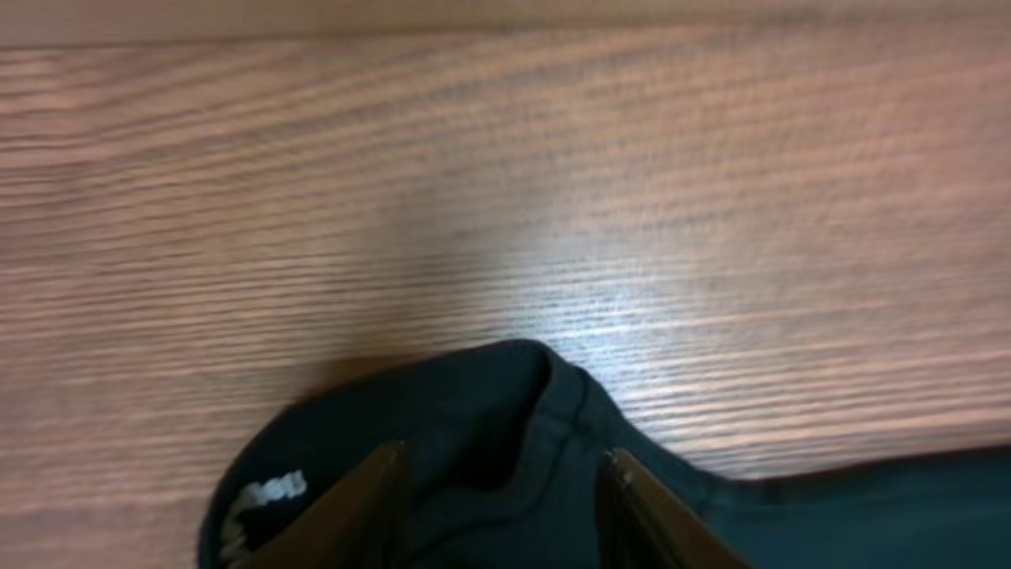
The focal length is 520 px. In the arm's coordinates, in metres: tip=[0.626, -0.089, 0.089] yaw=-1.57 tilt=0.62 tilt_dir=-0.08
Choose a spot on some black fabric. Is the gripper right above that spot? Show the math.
Black fabric: pixel (507, 421)
Where the gripper would land: (490, 421)
Offset right in the image: about 0.006 m
Offset up in the image: about 0.000 m
Image right, in the arm's axes = (cos(yaw), sin(yaw)) = (cos(-1.57), sin(-1.57)) = (0.001, -1.000)
Image up, in the arm's axes = (-sin(yaw), cos(yaw)) = (1.000, 0.001)
Move = offset right * image right + offset up * image up = 0.006 * (0.001, -1.000) + 0.000 * (1.000, 0.001) = (0.000, -0.006) m
Goal = tip + move = (0.626, -0.089) + (0.000, -0.006) = (0.626, -0.095) m
Length of the move = sqrt(0.000^2 + (-0.006)^2) = 0.006 m
Lined up (within 0.02 m)? 0.006 < 0.02, so yes
